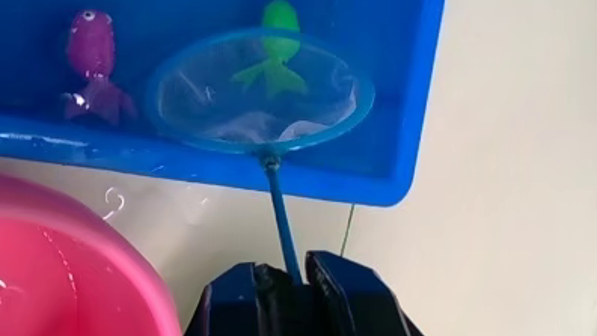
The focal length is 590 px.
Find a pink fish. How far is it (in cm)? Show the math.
Position in the image: (103, 98)
Edge pixels: (100, 116), (103, 14)
Apparent size = √((103 − 100)² + (116 − 14)²) = 102 px
True size ≈ 3.1 cm
Depth = focal length × true size ÷ apparent size = 590 × 3.1 ÷ 102 = 17.9 cm
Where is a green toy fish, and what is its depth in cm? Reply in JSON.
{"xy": [279, 15], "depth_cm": 21.0}
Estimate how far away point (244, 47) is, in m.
0.17
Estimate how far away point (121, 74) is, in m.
0.19
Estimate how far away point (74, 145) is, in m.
0.16
